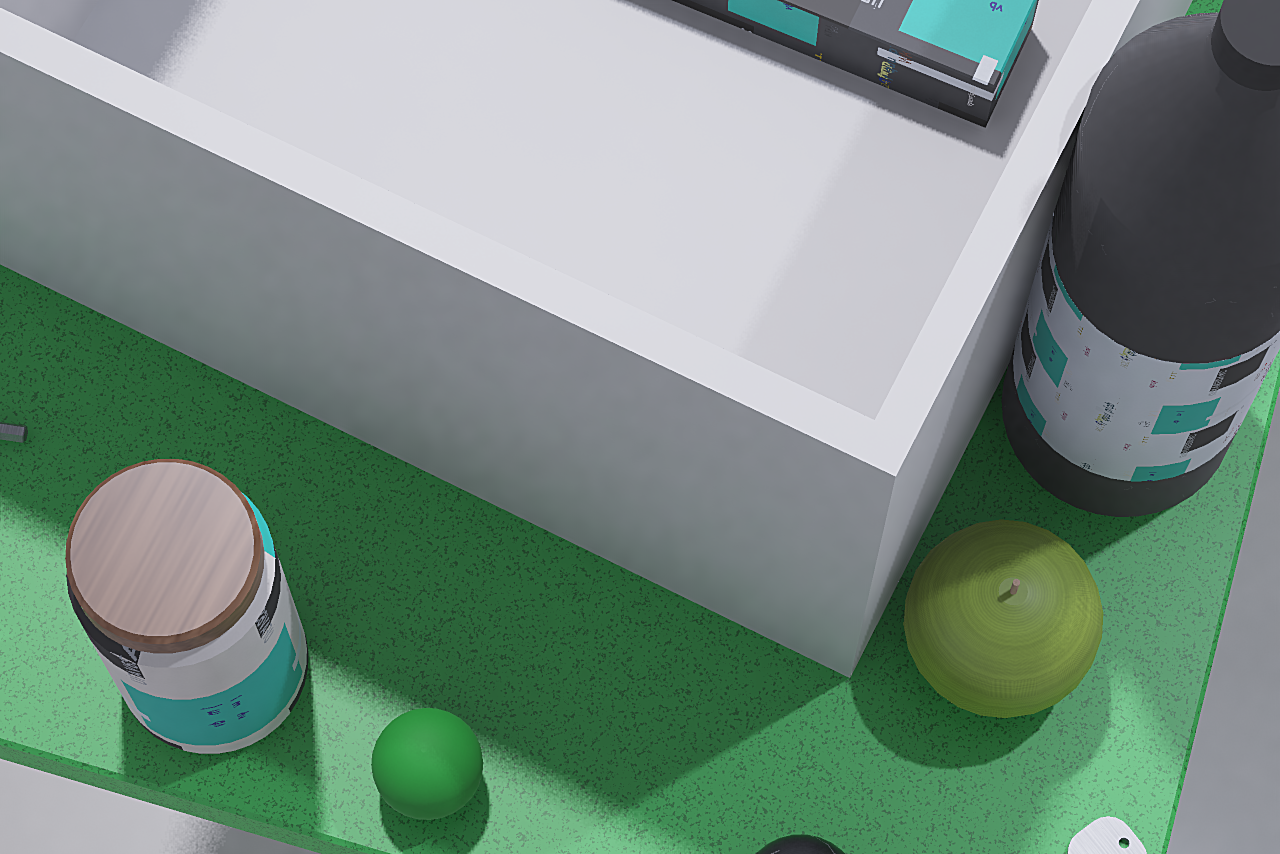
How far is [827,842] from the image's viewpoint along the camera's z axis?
1.096 metres

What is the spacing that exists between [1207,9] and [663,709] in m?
0.360

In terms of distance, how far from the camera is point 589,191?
3.984ft

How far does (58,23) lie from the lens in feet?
3.991

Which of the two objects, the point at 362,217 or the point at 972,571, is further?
the point at 972,571

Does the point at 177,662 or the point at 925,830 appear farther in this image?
the point at 925,830

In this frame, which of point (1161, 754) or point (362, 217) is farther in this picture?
point (1161, 754)

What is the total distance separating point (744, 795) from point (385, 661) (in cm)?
14.1

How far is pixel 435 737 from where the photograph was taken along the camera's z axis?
1.101 metres

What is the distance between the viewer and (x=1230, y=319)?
39.02 inches

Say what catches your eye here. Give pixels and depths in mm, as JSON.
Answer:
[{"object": "ball", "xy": [427, 763], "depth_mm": 1097}]

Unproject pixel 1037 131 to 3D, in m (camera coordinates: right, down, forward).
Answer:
(0.125, -0.093, 0.983)

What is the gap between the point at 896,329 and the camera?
3.917 feet

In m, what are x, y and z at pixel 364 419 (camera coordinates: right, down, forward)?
(-0.102, -0.003, 1.156)

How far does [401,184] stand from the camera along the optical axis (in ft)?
3.987

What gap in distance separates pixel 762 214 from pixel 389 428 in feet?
0.567

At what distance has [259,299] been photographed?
3.574 ft

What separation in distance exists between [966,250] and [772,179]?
256mm
